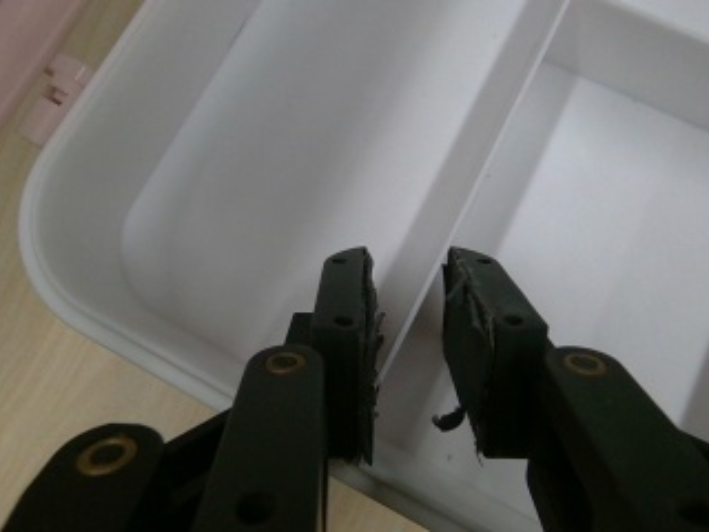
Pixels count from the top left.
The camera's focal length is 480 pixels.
The distance between the camera and the surface at x=255, y=123 comes out to 7.1 inches.
The actual distance between the surface at x=690, y=193 and the surface at x=636, y=400 is close to 5.9 inches.
The actual distance between the surface at x=255, y=123 and the surface at x=302, y=220 is close to 1.6 inches.
The distance from the camera to the surface at x=690, y=193 is 6.9 inches.
Seen from the camera, the surface at x=368, y=160 lies at a depth of 7.0 inches.
In this image, the depth of the surface at x=266, y=89 is roughly 7.1 inches.
